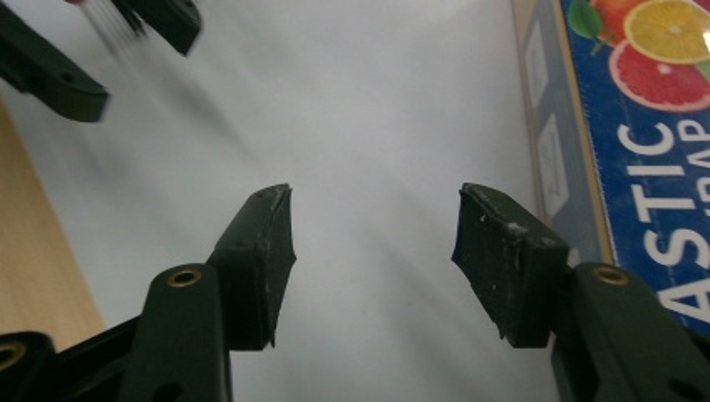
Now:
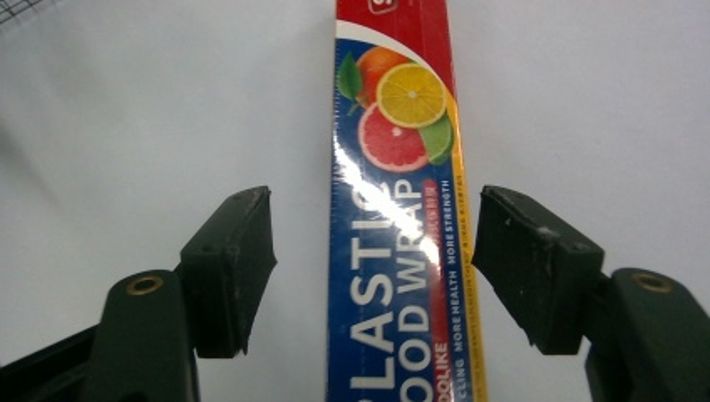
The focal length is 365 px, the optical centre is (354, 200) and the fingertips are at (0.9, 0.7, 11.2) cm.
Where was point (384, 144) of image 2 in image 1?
[650, 83]
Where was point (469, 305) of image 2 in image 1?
out of view
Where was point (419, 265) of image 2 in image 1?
out of view
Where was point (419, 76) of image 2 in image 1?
[679, 10]
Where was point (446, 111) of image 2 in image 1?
out of view
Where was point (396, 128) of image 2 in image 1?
[661, 65]
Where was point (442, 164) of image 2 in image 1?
out of view
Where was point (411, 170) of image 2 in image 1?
[696, 109]
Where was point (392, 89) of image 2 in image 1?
[645, 25]
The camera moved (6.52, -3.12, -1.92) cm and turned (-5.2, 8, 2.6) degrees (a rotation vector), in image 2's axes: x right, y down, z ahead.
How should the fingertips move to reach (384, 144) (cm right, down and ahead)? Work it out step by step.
Match in image 1: (650, 83)
Lens distortion: small
Without the rotation = (650, 83) rotated by (5.2, -8, -2.6) degrees = (576, 47)
Shift in x = 576 - 384 = 192 px
Pixels from centre = 576 - 354 = 222 px
Depth = (focal length * move right - pixels from centre * move ahead) / shift = (365 * 6.52 - 222 * (-1.92)) / 192 = (2379.8 - (-426.24)) / 192 = 2806.04 / 192 = 14.6 cm
Right of the camera = (x - centre x) * depth / focal length = (384 - 354) * 14.6 / 365 = 1.2 cm
Down from the camera = (y - centre y) * depth / focal length = (144 - 200) * 14.6 / 365 = -2.2 cm
From the fingertips = (right, down, depth) - fingertips = (1.2, -2.2, 14.6) - (0.9, 0.7, 11.2) = (0.3, -2.9, 3.4) cm
Between the fingers? no
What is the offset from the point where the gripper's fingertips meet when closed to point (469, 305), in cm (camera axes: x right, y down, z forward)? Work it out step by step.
Match in image 1: out of view, so can't triangulate
Estimated depth: about 12.4 cm
Right of the camera = (x - centre x) * depth / focal length = (469 - 354) * 12.4 / 365 = 3.9 cm
Down from the camera = (y - centre y) * depth / focal length = (305 - 200) * 12.4 / 365 = 3.6 cm
From the fingertips = (right, down, depth) - fingertips = (3.9, 3.6, 12.4) - (0.9, 0.7, 11.2) = (3.0, 2.9, 1.2) cm
Between the fingers? no
